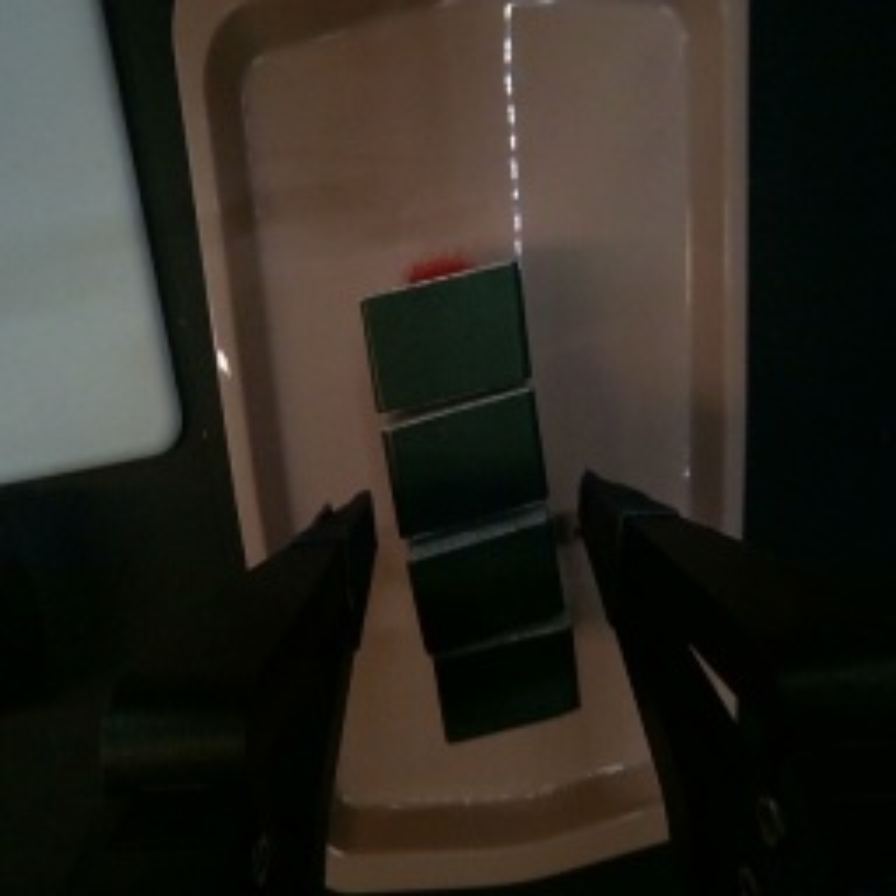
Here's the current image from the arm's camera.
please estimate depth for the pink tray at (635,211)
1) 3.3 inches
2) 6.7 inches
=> 2) 6.7 inches
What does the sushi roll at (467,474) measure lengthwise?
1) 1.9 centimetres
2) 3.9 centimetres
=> 2) 3.9 centimetres
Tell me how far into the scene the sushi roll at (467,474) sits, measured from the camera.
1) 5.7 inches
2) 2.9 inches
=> 1) 5.7 inches
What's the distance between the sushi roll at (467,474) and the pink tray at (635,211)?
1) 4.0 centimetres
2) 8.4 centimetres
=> 2) 8.4 centimetres
